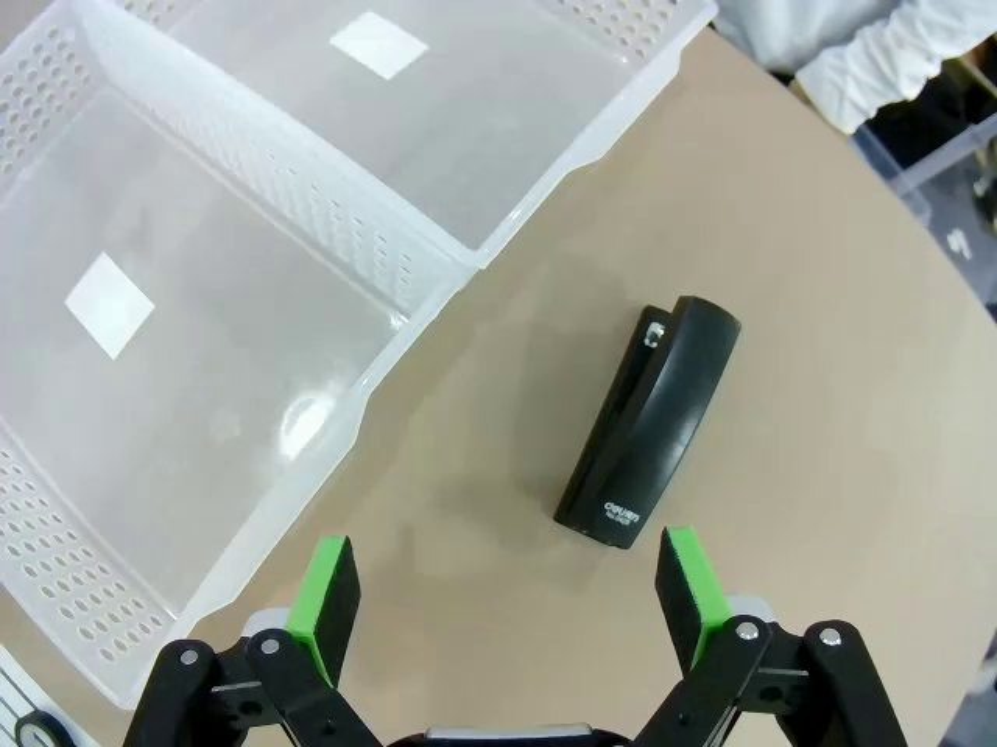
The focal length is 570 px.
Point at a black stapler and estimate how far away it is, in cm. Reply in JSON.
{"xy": [653, 422], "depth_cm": 22.8}
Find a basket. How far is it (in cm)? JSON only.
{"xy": [391, 350], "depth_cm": 19.0}
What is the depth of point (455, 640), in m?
0.248
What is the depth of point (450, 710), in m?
0.242
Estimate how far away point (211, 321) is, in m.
0.250
